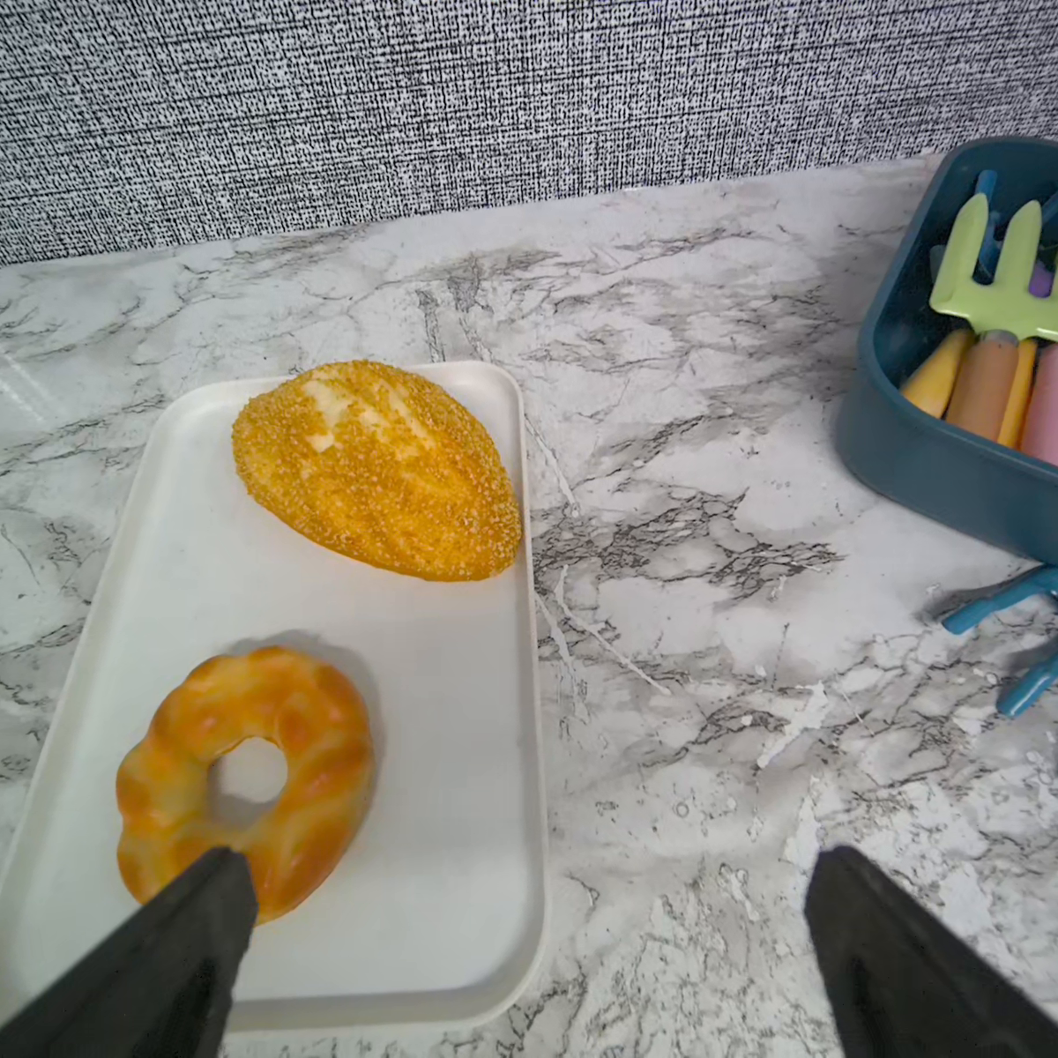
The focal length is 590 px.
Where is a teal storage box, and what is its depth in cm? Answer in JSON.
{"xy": [960, 479], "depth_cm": 26.5}
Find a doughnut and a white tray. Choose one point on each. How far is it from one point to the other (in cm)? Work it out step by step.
Doughnut: at (272, 696), depth: about 24.9 cm
White tray: at (413, 938), depth: about 22.5 cm
Offset across the image: about 10.2 cm
Depth offset = 24.9 - 22.5 = 2.4 cm
Straight-line distance = sqrt(offset across the image^2 + depth offset^2) = sqrt(10.2^2 + 2.4^2) = 10.5 cm
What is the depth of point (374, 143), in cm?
43.8
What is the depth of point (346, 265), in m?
0.43
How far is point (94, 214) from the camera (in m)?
0.45
